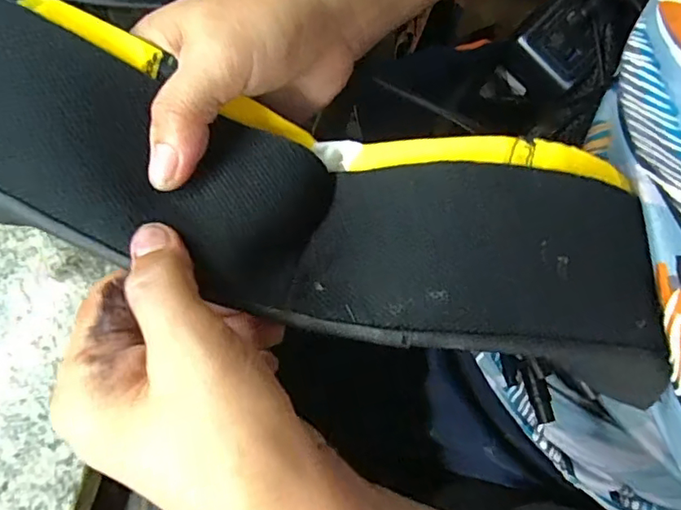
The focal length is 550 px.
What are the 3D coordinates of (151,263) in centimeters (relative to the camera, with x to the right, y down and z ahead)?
(-6.2, 0.2, 18.3)

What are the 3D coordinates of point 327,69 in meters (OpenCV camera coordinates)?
(-0.005, -0.082, 0.234)

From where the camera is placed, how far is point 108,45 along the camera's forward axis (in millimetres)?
204

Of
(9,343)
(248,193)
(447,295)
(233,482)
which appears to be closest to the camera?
(233,482)

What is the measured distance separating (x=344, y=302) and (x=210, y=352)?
0.053 meters

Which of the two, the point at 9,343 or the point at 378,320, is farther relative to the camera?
the point at 9,343

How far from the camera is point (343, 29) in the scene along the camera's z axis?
22.8cm

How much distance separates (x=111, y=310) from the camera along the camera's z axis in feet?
0.622

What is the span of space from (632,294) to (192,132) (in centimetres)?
18.1

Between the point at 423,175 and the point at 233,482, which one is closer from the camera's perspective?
the point at 233,482

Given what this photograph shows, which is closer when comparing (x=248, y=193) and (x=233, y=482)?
(x=233, y=482)

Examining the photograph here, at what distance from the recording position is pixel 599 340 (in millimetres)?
206

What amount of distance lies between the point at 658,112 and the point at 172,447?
23.1cm

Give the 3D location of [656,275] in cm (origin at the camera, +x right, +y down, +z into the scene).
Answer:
(12.6, 0.8, 21.3)

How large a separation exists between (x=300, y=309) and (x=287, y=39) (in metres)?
0.102

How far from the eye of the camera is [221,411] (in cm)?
16.5

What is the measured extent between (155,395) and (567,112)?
0.279 m

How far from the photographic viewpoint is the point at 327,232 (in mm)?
223

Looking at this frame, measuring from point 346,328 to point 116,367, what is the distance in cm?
7.5

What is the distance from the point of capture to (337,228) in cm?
22.2

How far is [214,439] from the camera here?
0.540 feet

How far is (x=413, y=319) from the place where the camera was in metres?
0.196

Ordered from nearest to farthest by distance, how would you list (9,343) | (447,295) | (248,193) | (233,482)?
(233,482) < (447,295) < (248,193) < (9,343)
